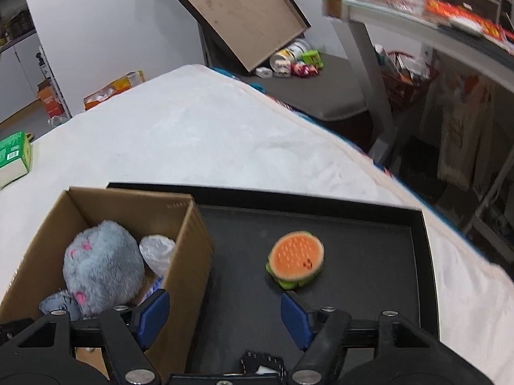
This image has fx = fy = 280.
will need to grip the burger near (295, 260), how wide is it
Tell me briefly. -> Maybe 6.1 cm.
Estimate how far the tray near (422, 243) lies from the burger near (295, 260) in the physical scene. Tell me briefly. -> Just about 15.5 cm.
How far off is the burger near (295, 260) from whoever took this picture? Tell me briefly. -> Looks like 26.8 cm.
how far away is the tray near (422, 243) from the camera in this shot
Tell me briefly. -> Maybe 26.3 cm.
